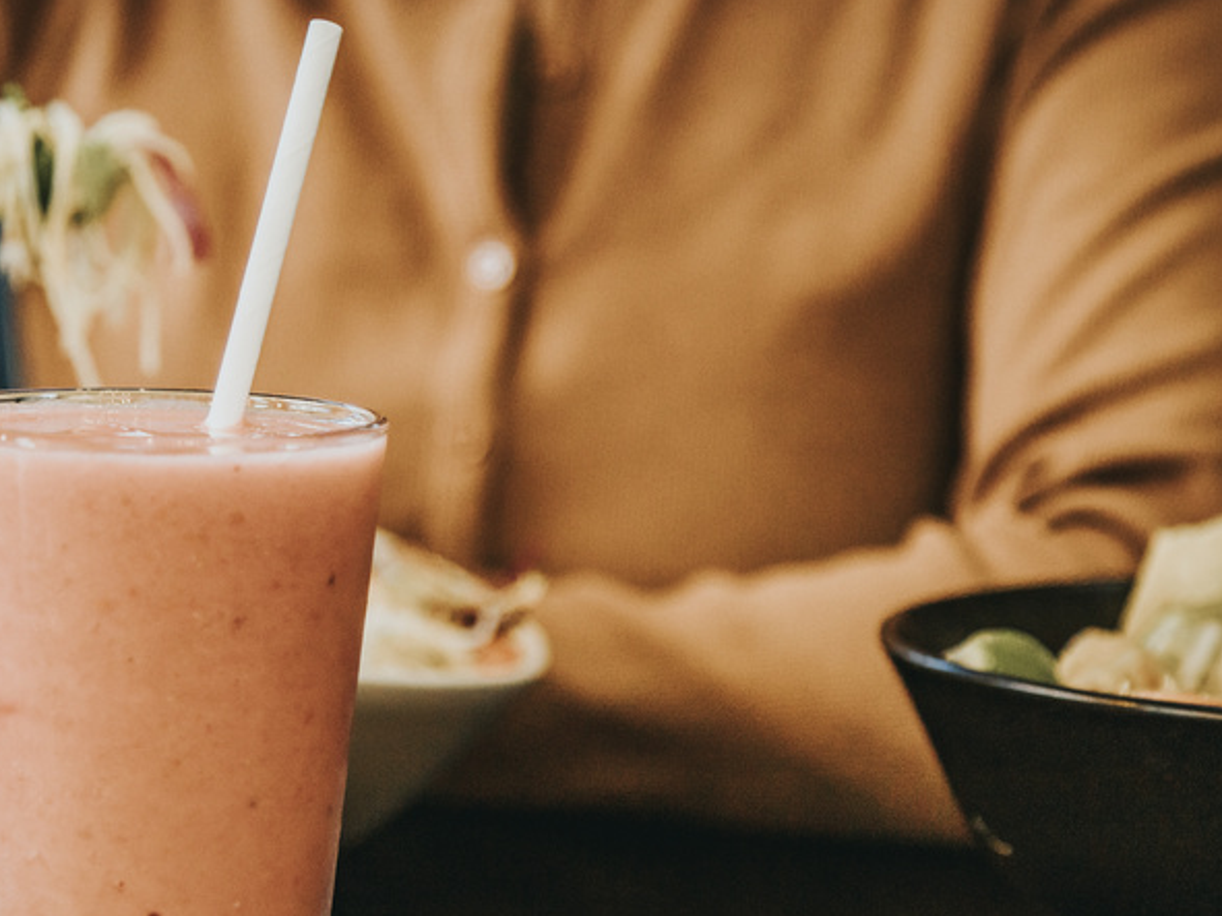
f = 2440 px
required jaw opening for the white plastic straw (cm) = 0.6
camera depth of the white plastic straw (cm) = 43.3
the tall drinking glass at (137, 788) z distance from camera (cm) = 42.1
